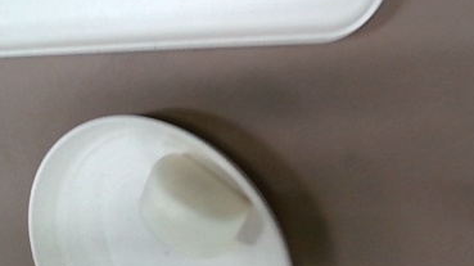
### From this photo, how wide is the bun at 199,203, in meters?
about 0.059 meters

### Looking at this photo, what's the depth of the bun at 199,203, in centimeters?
about 27.5 centimeters

